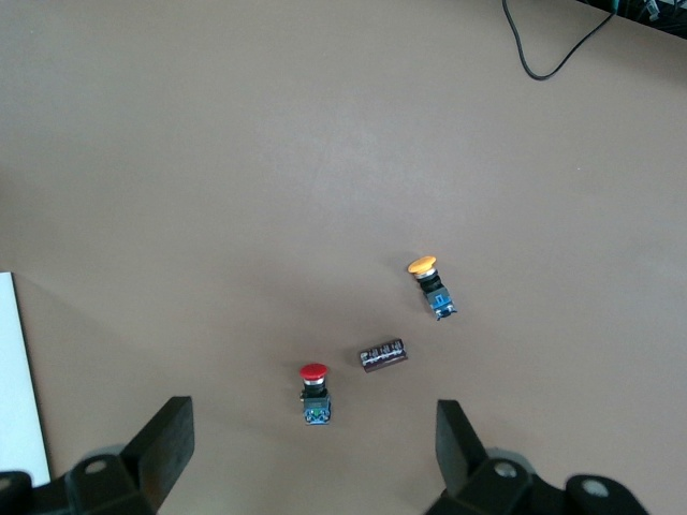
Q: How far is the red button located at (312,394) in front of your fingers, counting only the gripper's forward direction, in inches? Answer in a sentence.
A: The axial distance from the jaws to the red button located at (312,394) is 15 in.
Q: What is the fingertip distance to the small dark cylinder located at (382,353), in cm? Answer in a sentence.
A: The small dark cylinder located at (382,353) sits 41 cm from the gripper's fingertips.
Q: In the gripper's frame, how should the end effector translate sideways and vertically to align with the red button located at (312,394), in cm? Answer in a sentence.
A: The sideways and vertical offset from the gripper's axis to the red button located at (312,394) is 3 cm to the left and 17 cm down.
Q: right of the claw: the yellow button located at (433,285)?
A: yes
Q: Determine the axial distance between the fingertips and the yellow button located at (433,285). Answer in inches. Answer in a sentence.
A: The fingertips would draw level with the yellow button located at (433,285) after a forward move of 15 in.
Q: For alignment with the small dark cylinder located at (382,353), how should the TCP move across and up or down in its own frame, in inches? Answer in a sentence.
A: The alignment correction needed for the small dark cylinder located at (382,353) in the tool frame is 2 in to the right and 4 in down.
